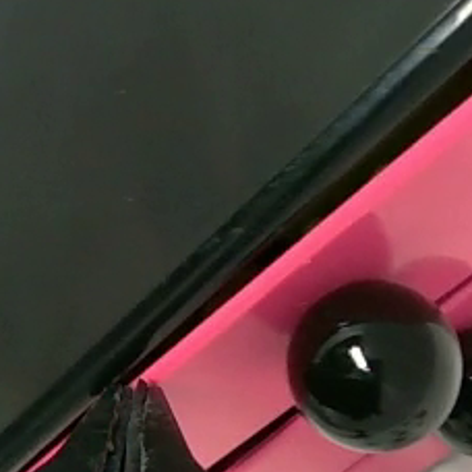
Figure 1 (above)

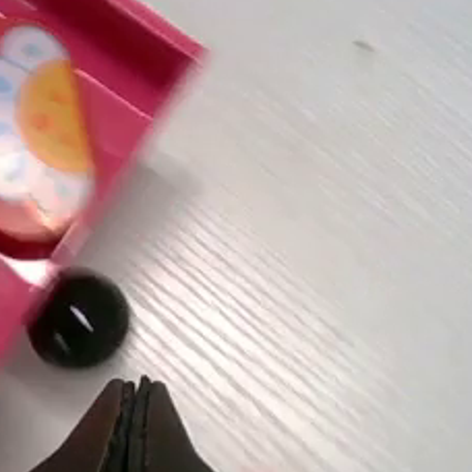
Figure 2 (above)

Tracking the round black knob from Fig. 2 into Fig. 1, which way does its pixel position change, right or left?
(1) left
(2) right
(2)
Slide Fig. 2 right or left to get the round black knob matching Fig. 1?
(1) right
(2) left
(1)
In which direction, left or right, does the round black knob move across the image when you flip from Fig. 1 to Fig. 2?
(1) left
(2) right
(1)
